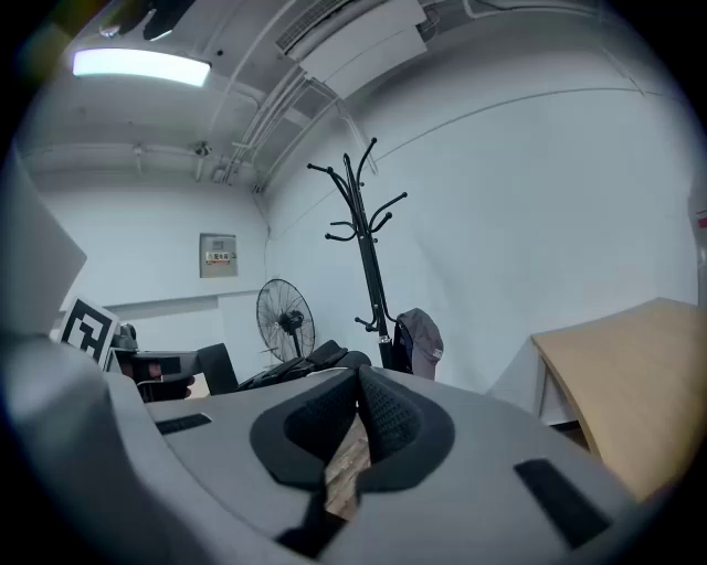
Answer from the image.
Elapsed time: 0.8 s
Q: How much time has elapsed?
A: The elapsed time is 0.8 s.
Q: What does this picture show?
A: It shows a room with a black coat stand, a fan and a wooden table, seen past a grey and black gripper.
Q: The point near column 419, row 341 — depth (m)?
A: 0.57 m
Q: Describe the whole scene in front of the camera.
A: A wide fisheye view shows a room with pale walls, exposed pipes and a lit lamp on the ceiling. A black coat stand with a greyish fabric item hanging low on it stands near a large round fan, and a light wooden tabletop is on the right. Grey and black gripper parts fill the bottom of the view, with a black and white marker on the left.
